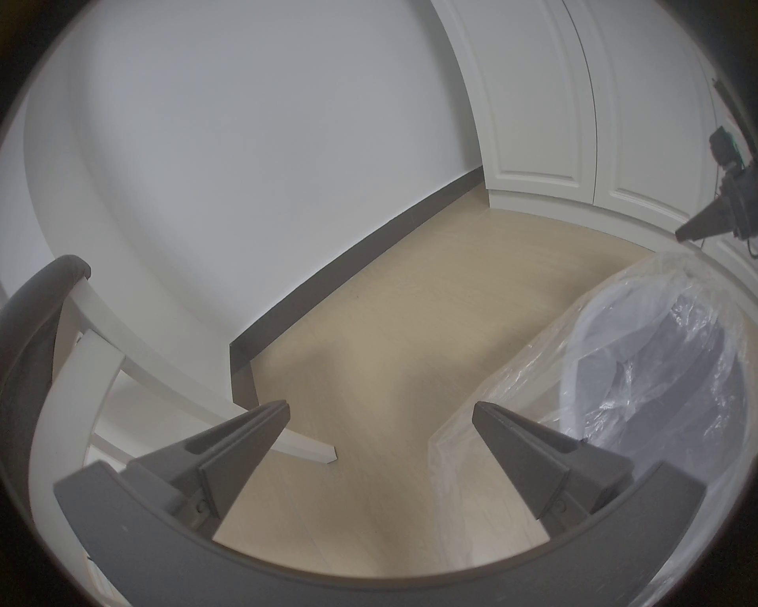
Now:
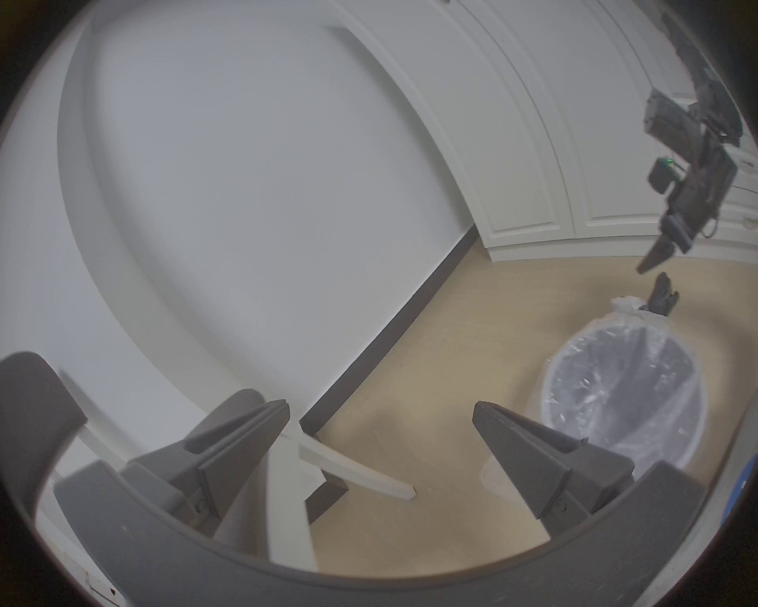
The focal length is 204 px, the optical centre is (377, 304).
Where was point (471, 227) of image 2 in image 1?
[477, 168]
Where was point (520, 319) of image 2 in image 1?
[511, 273]
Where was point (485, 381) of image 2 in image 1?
[453, 334]
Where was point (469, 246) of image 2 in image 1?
[468, 189]
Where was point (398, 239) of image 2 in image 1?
[385, 152]
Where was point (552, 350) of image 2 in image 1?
[544, 317]
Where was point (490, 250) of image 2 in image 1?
[491, 193]
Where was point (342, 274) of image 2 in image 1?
[305, 175]
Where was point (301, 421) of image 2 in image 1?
[233, 343]
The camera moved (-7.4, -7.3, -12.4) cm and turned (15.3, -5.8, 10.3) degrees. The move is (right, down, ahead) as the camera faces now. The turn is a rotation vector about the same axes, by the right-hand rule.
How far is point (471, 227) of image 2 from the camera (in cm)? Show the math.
Same point in image 1: (477, 168)
Lens distortion: too large to triangulate
Estimated depth ≈ 114.2 cm
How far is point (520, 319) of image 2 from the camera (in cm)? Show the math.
Same point in image 1: (511, 273)
Lens distortion: too large to triangulate
Estimated depth ≈ 57.5 cm
